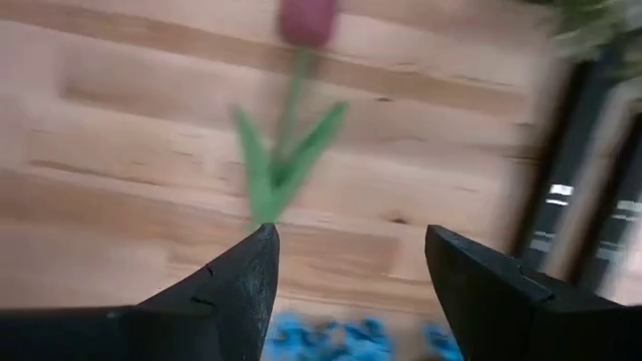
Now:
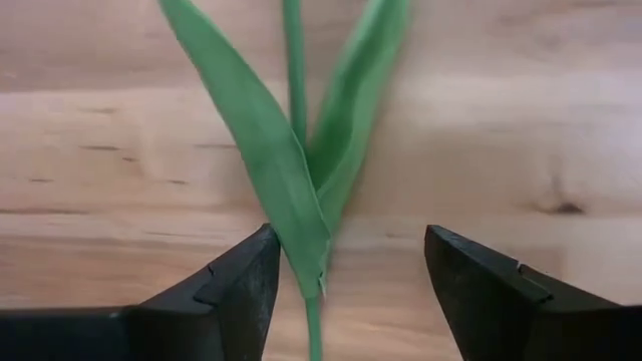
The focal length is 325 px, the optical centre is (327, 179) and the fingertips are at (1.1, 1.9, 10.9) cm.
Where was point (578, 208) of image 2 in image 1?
[404, 221]
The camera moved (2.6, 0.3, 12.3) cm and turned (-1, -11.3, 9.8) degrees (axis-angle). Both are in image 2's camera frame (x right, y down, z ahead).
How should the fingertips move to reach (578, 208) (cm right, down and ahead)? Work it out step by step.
Same point in image 1: (404, 221)
Lens distortion: small
With the camera's turn undone = (404, 221) rotated by (1, 11.3, -9.8) degrees = (482, 198)
Shift in x = 482 - 578 = -96 px
Pixels from centre = 482 - 327 = 155 px
Depth = (focal length × move right - pixels from centre × move ahead) / shift = (325 × 2.6 - 155 × 12.3) / (-96) = (845 - 1906.5) / (-96) = -1061.5 / (-96) = 11.1 cm
Right of the camera = (x - centre x) × depth / focal length = (578 - 327) × 11.1 / 325 = 8.6 cm
Down from the camera = (y - centre y) × depth / focal length = (208 - 179) × 11.1 / 325 = 1.0 cm
Offset = (right, down, depth) - fingertips = (8.6, 1.0, 11.1) - (1.1, 1.9, 10.9) = (7.5, -0.9, 0.2) cm
Is that point where the fingertips would close? no
